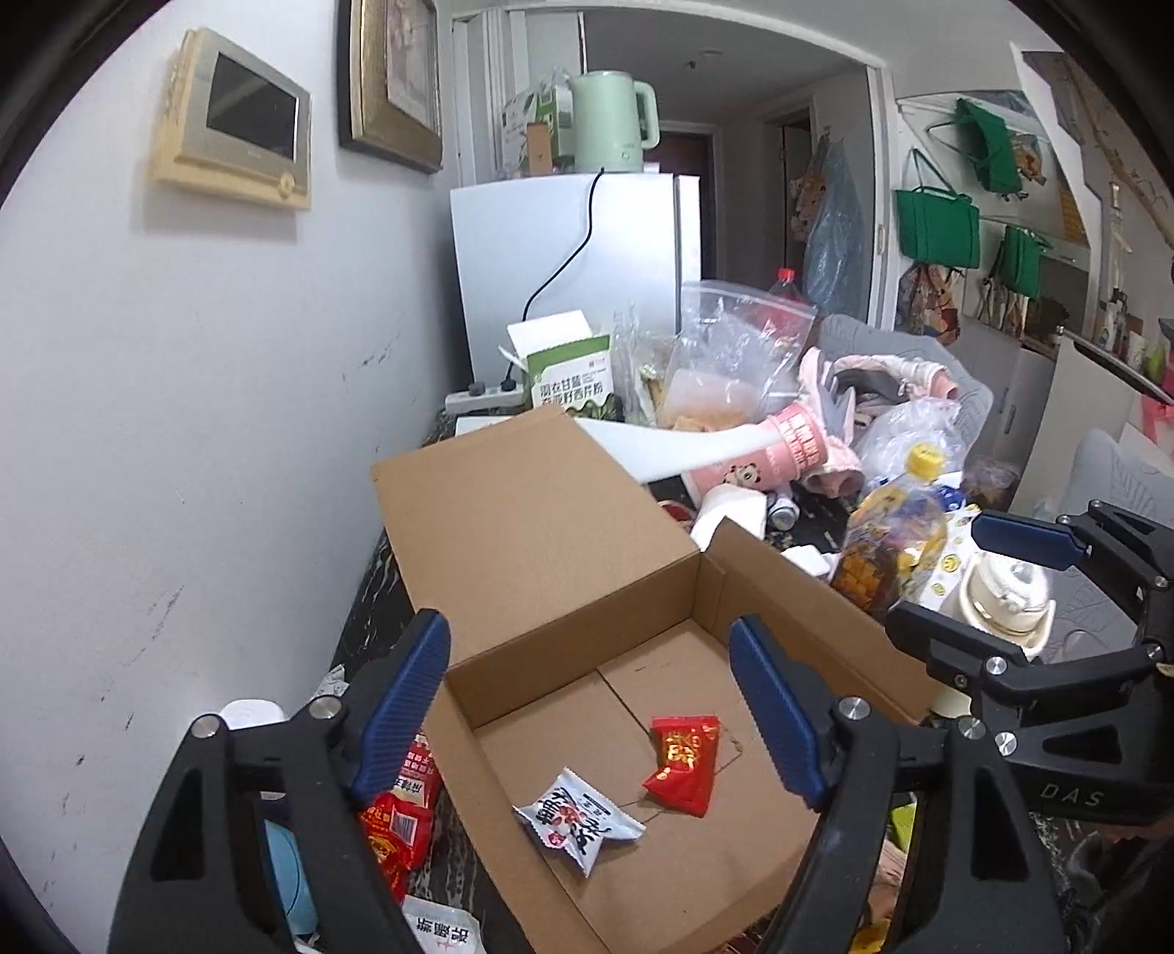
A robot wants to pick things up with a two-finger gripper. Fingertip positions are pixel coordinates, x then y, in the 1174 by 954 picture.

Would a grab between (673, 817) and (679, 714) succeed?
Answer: Yes

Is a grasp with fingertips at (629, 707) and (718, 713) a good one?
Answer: No

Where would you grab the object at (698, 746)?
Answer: [[672, 816], [687, 713]]

